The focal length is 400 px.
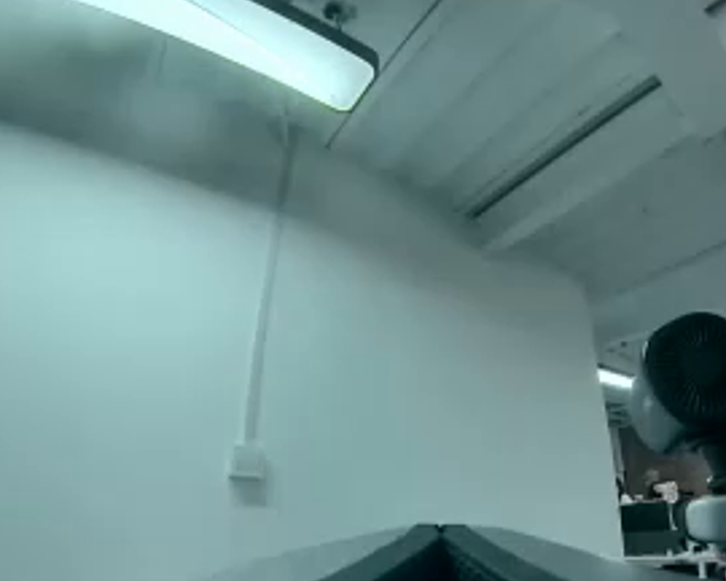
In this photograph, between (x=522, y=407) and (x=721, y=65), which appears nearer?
(x=721, y=65)

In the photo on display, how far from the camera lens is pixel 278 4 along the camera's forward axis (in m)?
0.954

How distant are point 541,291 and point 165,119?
2.131 meters

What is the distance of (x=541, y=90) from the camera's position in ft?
4.833

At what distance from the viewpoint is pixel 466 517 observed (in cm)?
136.7

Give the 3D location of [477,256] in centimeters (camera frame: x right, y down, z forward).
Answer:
(60.5, -18.7, 210.4)

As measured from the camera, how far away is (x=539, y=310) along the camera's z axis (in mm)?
2206

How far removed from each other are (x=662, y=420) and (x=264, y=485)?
1.149 meters

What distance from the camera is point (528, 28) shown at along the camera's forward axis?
4.121 feet

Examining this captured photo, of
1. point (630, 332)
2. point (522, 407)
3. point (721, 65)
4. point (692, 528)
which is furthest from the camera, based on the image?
point (630, 332)

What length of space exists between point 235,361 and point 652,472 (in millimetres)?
6044

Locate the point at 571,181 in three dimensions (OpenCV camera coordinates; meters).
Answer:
(0.961, -0.535, 1.722)

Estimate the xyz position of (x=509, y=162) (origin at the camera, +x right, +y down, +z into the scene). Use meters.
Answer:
(0.692, -0.635, 1.846)

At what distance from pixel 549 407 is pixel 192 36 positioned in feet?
6.951

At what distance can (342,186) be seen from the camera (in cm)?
181.4

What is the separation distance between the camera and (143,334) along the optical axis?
3.762 feet

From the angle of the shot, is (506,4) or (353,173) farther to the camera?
(353,173)

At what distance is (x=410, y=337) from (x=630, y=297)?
7.671 ft

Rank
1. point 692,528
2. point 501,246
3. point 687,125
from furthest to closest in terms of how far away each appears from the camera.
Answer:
point 501,246 > point 687,125 > point 692,528

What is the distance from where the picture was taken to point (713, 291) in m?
2.611

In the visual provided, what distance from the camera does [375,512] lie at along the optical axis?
1.221 m

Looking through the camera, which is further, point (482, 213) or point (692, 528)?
point (482, 213)

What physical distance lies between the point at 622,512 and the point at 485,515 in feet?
10.163
